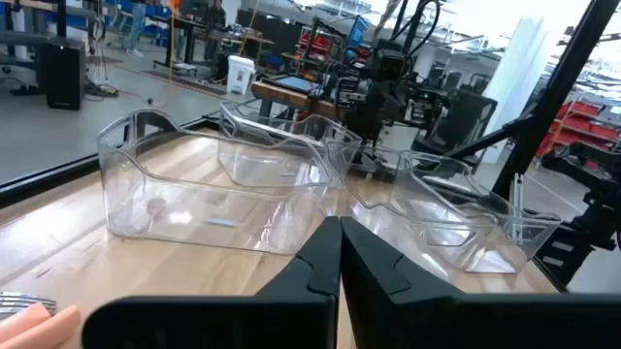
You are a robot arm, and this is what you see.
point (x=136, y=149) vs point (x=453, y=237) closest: point (x=453, y=237)
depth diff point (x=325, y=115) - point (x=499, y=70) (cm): -274
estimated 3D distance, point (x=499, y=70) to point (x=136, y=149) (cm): 521
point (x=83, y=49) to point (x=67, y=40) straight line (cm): 24
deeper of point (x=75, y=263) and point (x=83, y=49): point (x=83, y=49)
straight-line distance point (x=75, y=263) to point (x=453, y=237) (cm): 46
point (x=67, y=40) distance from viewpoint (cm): 300
